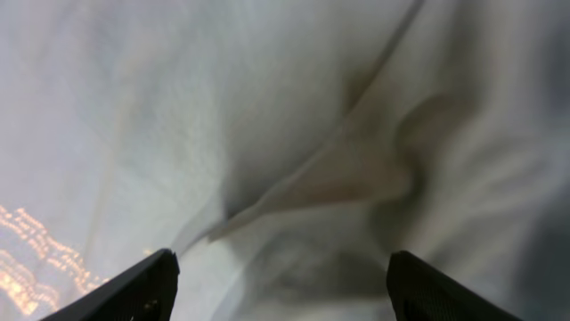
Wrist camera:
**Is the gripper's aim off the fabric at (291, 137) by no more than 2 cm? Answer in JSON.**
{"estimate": false}

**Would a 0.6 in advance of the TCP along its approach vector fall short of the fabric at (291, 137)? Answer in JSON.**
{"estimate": true}

